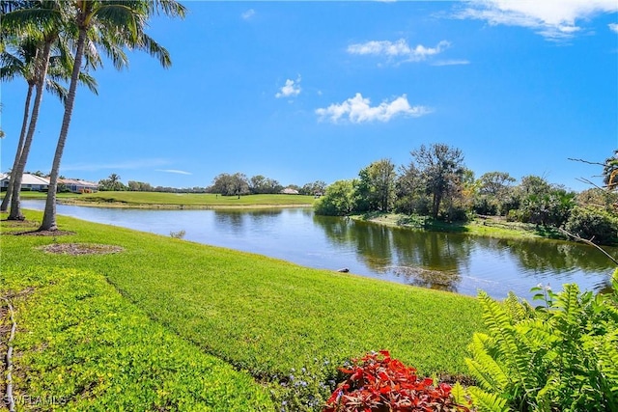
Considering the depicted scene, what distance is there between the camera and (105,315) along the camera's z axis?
199 inches

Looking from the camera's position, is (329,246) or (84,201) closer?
(329,246)

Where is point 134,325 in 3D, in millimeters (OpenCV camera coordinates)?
(-2539, 1744, 4793)

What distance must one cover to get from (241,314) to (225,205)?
236 ft

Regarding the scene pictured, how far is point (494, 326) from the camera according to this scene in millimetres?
1609

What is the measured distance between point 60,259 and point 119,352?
19.2ft

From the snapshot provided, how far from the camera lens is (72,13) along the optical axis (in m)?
11.5

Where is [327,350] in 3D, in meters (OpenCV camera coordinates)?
(0.25, 1.96, 4.44)

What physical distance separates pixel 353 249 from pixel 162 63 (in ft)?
48.3

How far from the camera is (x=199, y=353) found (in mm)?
4219

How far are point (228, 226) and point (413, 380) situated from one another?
108 ft

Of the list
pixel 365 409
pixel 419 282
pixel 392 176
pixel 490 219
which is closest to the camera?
pixel 365 409

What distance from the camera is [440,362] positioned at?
4.45 m

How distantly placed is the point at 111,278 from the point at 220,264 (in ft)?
9.96

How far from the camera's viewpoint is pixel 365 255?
19.5 m

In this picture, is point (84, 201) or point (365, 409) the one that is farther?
point (84, 201)

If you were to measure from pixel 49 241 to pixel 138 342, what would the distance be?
835 centimetres

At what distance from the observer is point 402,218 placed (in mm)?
42750

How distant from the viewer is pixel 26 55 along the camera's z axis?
15133mm

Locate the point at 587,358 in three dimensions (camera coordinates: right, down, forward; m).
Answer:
(1.14, 0.63, 1.35)

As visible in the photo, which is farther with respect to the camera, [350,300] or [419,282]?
[419,282]

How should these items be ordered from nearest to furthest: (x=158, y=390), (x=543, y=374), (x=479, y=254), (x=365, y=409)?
(x=543, y=374) → (x=365, y=409) → (x=158, y=390) → (x=479, y=254)

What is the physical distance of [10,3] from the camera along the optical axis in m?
12.2
